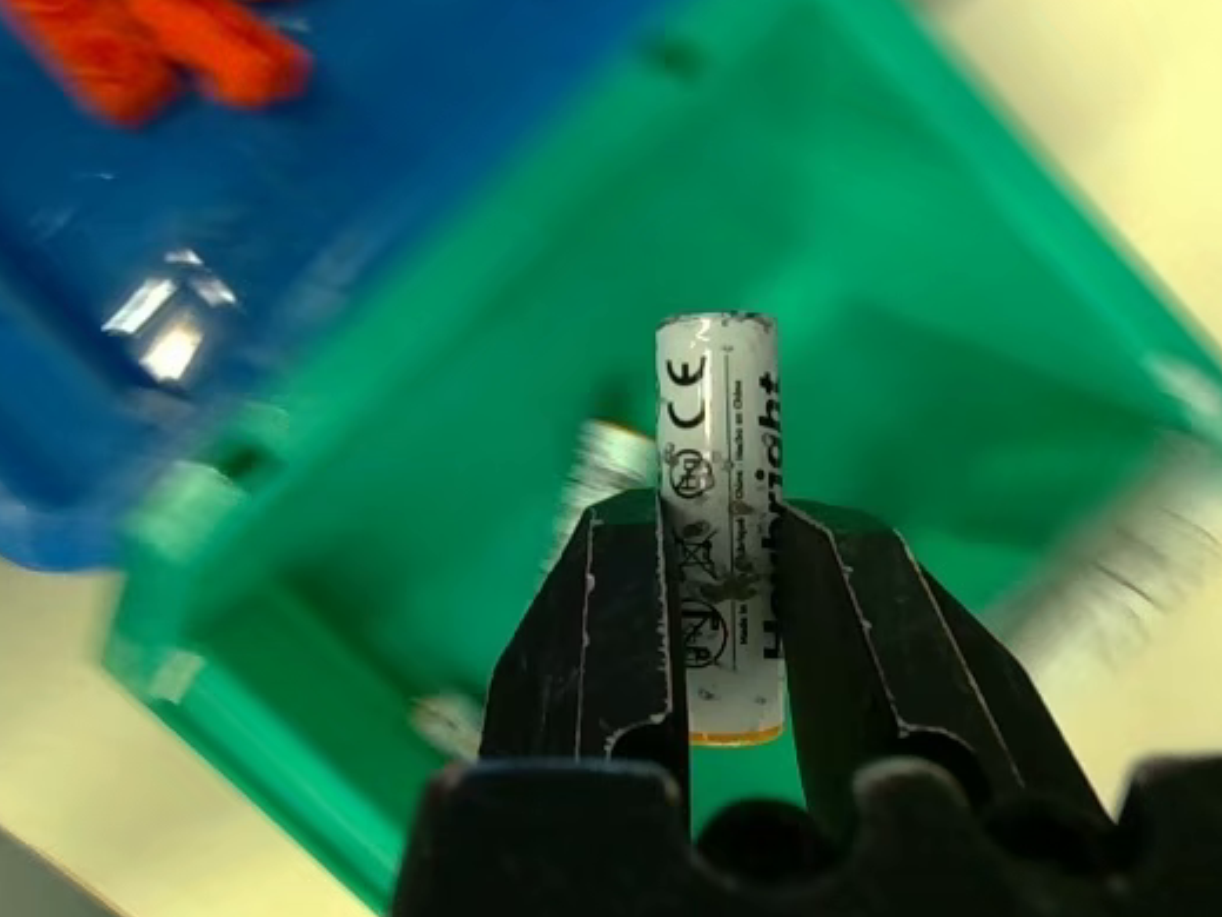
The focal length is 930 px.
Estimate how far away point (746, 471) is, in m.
0.11
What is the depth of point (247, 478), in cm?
12.2
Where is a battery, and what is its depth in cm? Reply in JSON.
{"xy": [715, 358], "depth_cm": 10.8}
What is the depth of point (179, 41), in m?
0.18
